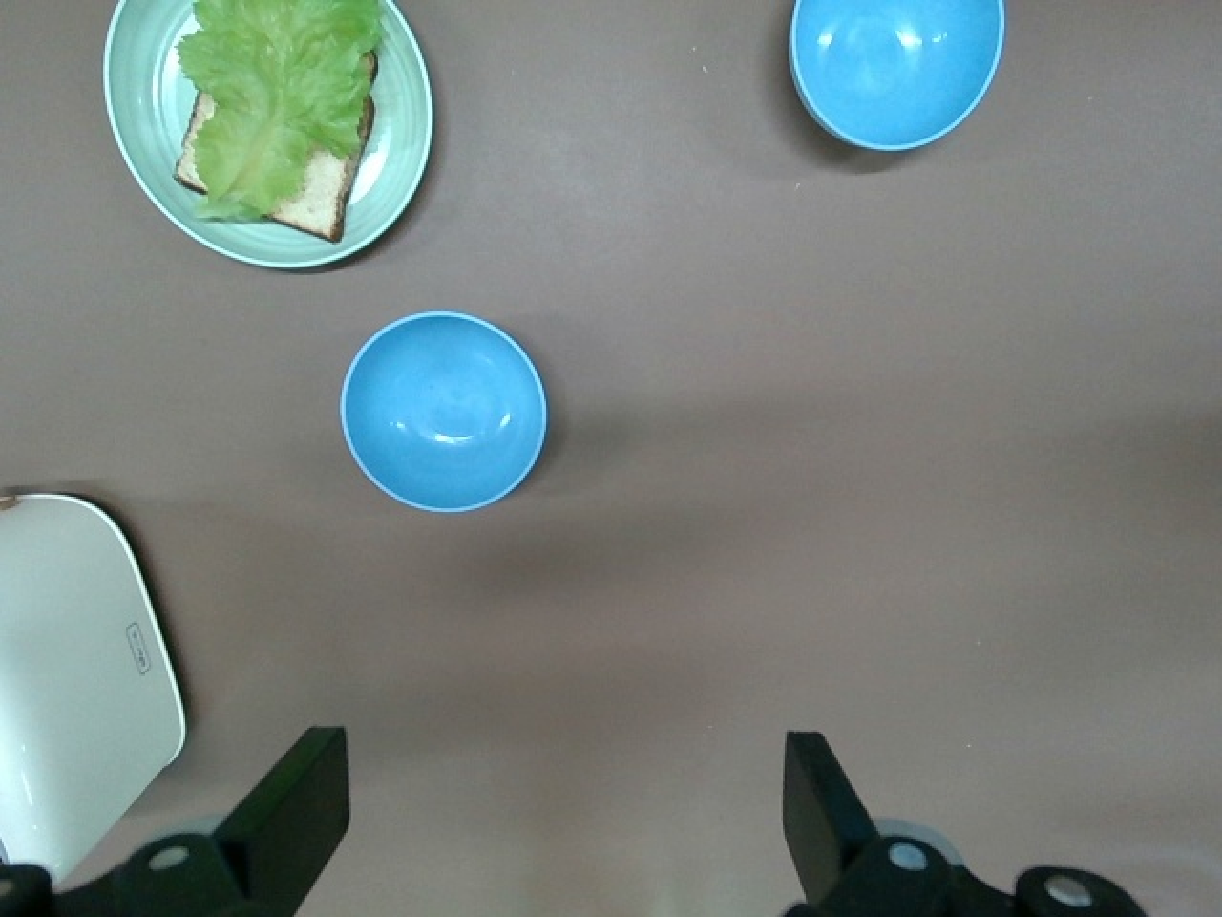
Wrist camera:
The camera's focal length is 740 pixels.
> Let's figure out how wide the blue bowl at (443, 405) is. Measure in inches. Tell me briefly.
The width across the blue bowl at (443, 405) works out to 5.2 in.
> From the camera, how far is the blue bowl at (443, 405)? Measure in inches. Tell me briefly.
From the lens, the blue bowl at (443, 405) is about 20.4 in away.
